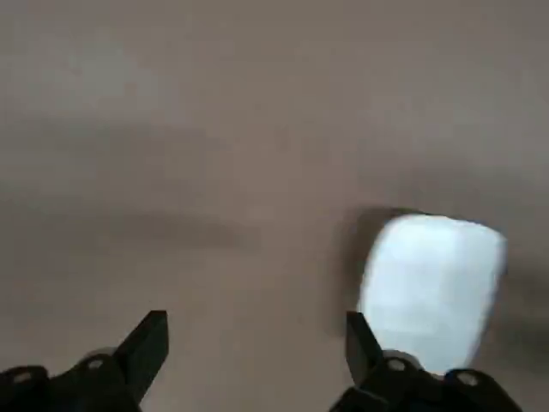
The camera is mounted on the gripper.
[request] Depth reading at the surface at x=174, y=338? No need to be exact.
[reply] 37 centimeters
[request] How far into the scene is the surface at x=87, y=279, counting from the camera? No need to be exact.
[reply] 37 centimeters
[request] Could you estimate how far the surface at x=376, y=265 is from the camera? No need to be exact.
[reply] 31 centimeters
